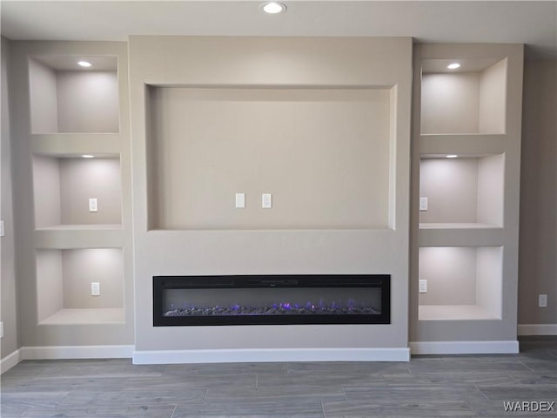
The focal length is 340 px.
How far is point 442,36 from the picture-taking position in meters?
2.67

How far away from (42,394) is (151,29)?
8.93ft

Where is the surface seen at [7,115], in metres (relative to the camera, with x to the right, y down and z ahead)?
(-2.15, -0.74, 2.70)

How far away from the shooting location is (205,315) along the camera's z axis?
9.19ft

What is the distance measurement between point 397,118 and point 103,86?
260 centimetres

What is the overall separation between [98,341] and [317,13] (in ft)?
10.1

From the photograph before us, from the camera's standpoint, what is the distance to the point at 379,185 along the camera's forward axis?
2.88 meters

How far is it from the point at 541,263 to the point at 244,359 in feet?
9.51

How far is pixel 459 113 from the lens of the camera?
320cm

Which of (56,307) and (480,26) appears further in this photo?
(56,307)

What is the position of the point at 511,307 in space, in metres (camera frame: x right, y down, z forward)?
(2.00, 0.85, 2.93)

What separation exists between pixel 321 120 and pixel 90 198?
220cm

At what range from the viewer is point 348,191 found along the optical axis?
2883 millimetres

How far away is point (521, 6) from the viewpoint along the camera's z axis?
7.32 ft

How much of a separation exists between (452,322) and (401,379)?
76 cm

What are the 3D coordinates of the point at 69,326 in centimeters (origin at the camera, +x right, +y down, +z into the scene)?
(-174, 98, 284)

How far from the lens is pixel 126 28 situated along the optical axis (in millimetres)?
2529

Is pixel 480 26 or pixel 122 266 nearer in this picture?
pixel 480 26

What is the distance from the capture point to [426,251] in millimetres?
3256

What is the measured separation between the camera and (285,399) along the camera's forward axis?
228cm
